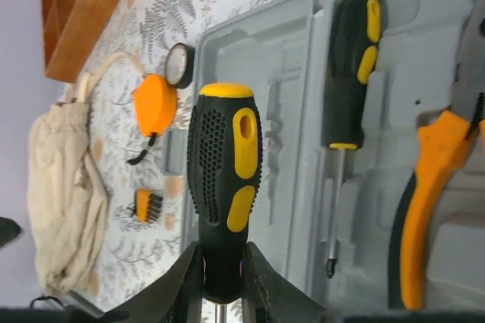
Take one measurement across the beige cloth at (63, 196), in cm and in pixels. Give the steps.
Real size: about 34.3 cm
Opposite edges: (42, 286), (93, 75)
Size in pixels = sqrt((93 - 42)^2 + (286 - 75)^2) = 217 px
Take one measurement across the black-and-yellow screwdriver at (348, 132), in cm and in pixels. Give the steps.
Real size: about 2.2 cm
Opposite edges: (324, 129), (363, 135)
Size in pixels = sqrt((363 - 324)^2 + (135 - 129)^2) = 39 px
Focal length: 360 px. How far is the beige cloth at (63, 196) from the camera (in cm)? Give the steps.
Depth = focal length * real size / size in pixels = 360 * 34.3 / 217 = 56.9 cm
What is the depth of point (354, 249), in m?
0.199
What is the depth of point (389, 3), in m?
0.188
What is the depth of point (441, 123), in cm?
15.5
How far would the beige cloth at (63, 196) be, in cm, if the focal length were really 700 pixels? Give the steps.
Depth = focal length * real size / size in pixels = 700 * 34.3 / 217 = 110.6 cm
